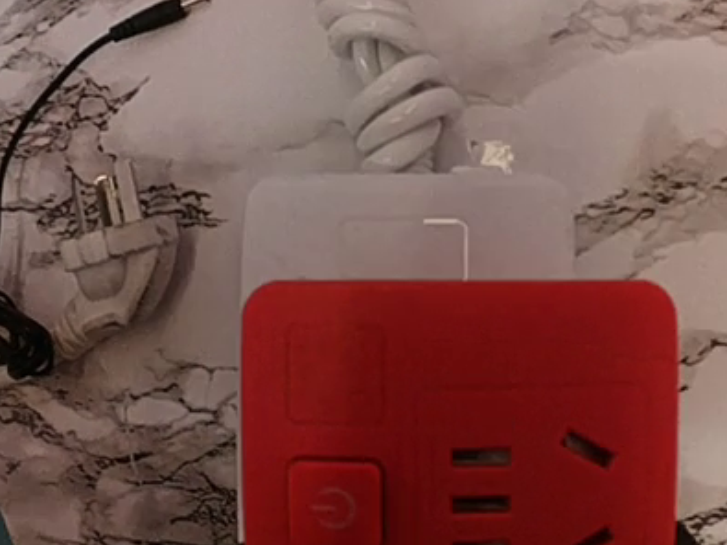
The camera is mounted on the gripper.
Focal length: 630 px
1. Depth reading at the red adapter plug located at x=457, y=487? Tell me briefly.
Around 78 millimeters.
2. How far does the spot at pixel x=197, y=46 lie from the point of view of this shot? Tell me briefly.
Looks like 197 millimeters.
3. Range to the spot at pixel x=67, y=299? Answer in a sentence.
The spot at pixel x=67, y=299 sits about 195 millimeters away.
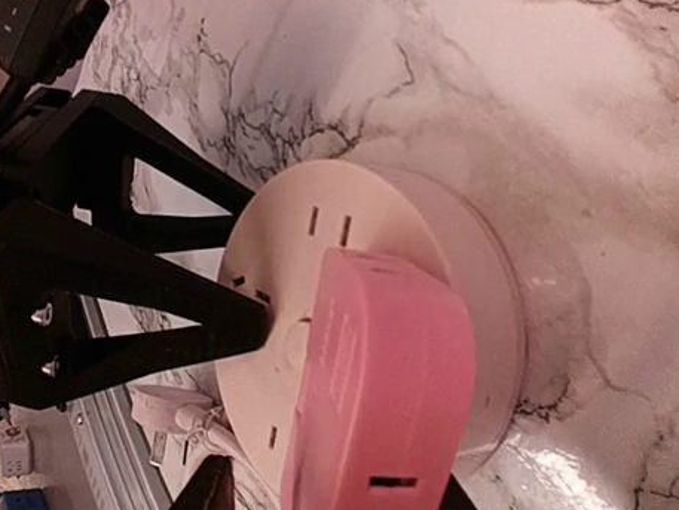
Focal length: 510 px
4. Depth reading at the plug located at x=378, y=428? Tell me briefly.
Around 69 millimeters.
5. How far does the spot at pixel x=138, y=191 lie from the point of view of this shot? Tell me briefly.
Looks like 302 millimeters.
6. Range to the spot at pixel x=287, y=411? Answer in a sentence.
The spot at pixel x=287, y=411 sits about 140 millimeters away.
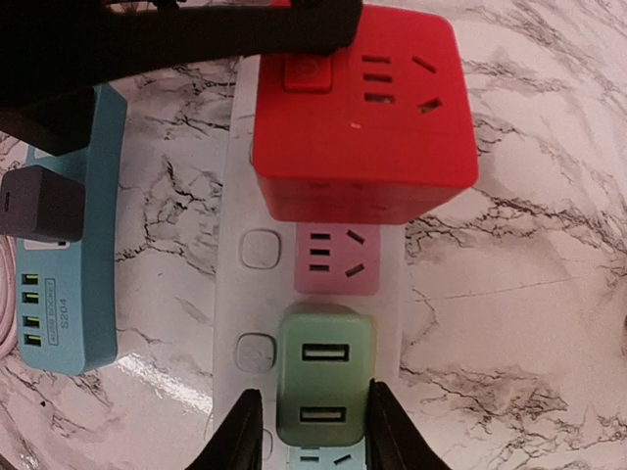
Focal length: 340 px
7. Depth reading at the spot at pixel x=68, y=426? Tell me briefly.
Around 147 millimeters.
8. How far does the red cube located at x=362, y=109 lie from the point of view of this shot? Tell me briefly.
Looks like 80 millimeters.
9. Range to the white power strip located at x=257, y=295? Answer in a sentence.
The white power strip located at x=257, y=295 sits about 131 millimeters away.
